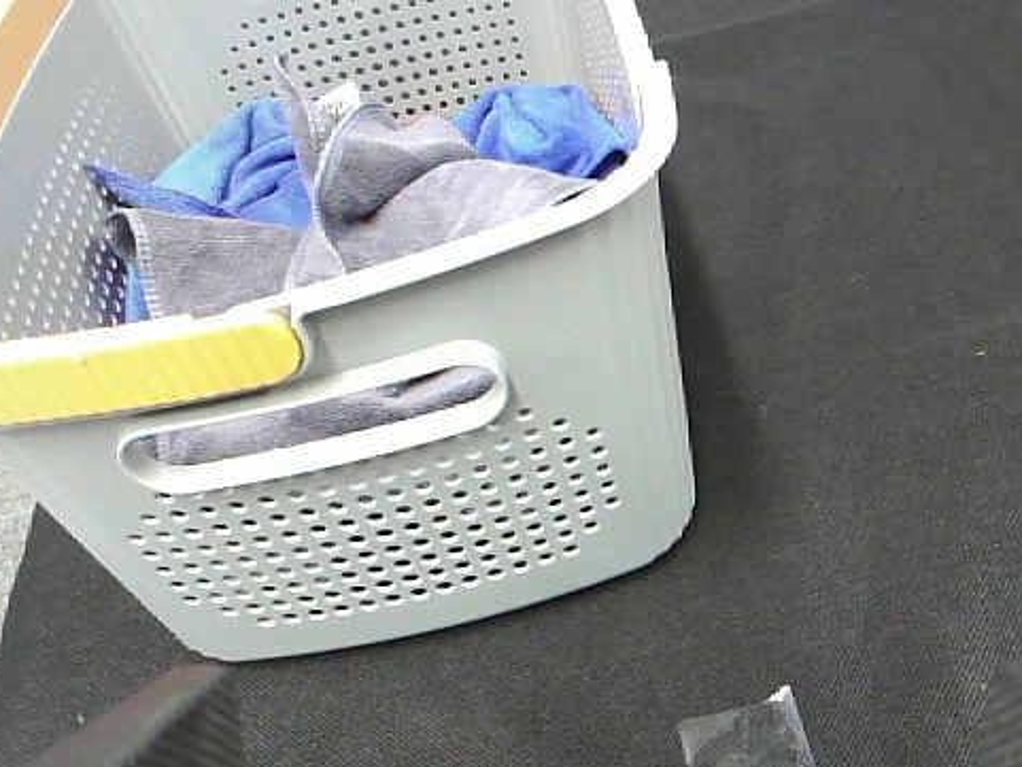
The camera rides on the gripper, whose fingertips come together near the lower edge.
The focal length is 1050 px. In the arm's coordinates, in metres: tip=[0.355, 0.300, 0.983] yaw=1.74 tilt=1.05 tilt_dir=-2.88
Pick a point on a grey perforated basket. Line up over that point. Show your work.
Grey perforated basket: at (468, 534)
Going straight down, the gripper lands: below the image
Offset right in the image ≈ -0.079 m
Offset up in the image ≈ 0.171 m
Image right, in the arm's axes = (cos(yaw), sin(yaw)) = (cos(1.74), sin(1.74)) = (-0.168, 0.986)
Image up, in the arm's axes = (-sin(yaw), cos(yaw)) = (-0.986, -0.168)
Move = offset right * image right + offset up * image up = -0.079 * (-0.168, 0.986) + 0.171 * (-0.986, -0.168) = (-0.155, -0.107) m
New position = tip + move = (0.355, 0.300) + (-0.155, -0.107) = (0.200, 0.193) m
Length of the move = sqrt((-0.155)^2 + (-0.107)^2) = 0.188 m
Lined up before moving (within 0.02 m)? 0.188 >= 0.02, so no
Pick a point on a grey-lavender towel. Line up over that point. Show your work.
Grey-lavender towel: at (392, 190)
Going straight down, the gripper lands: below the image
Offset right in the image ≈ -0.117 m
Offset up in the image ≈ 0.331 m
Image right, in the arm's axes = (cos(yaw), sin(yaw)) = (cos(1.74), sin(1.74)) = (-0.168, 0.986)
Image up, in the arm's axes = (-sin(yaw), cos(yaw)) = (-0.986, -0.168)
Move = offset right * image right + offset up * image up = -0.117 * (-0.168, 0.986) + 0.331 * (-0.986, -0.168) = (-0.307, -0.171) m
New position = tip + move = (0.355, 0.300) + (-0.307, -0.171) = (0.048, 0.129) m
Length of the move = sqrt((-0.307)^2 + (-0.171)^2) = 0.351 m
Lined up before moving (within 0.02 m)? 0.351 >= 0.02, so no
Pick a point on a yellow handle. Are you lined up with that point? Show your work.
Yellow handle: at (128, 372)
Going straight down, the gripper lands: below the image
Offset right in the image ≈ -0.145 m
Offset up in the image ≈ 0.152 m
Image right, in the arm's axes = (cos(yaw), sin(yaw)) = (cos(1.74), sin(1.74)) = (-0.168, 0.986)
Image up, in the arm's axes = (-sin(yaw), cos(yaw)) = (-0.986, -0.168)
Move = offset right * image right + offset up * image up = -0.145 * (-0.168, 0.986) + 0.152 * (-0.986, -0.168) = (-0.126, -0.169) m
New position = tip + move = (0.355, 0.300) + (-0.126, -0.169) = (0.229, 0.131) m
Length of the move = sqrt((-0.126)^2 + (-0.169)^2) = 0.211 m
Lined up (within 0.02 m)? 0.211 >= 0.02, so no
